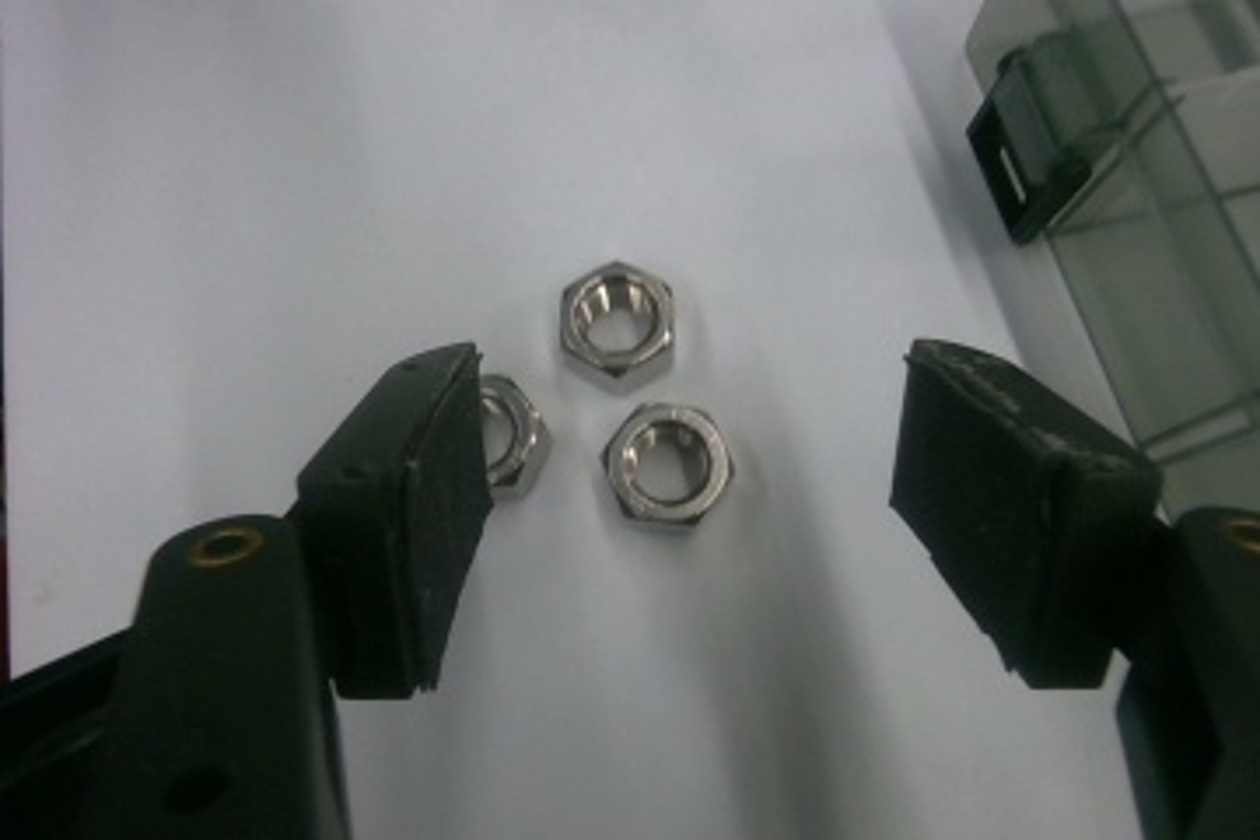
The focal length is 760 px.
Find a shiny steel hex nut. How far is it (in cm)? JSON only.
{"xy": [512, 463], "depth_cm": 13.5}
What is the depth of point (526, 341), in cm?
15.0
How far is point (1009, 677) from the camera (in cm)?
12.9
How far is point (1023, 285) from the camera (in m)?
0.150
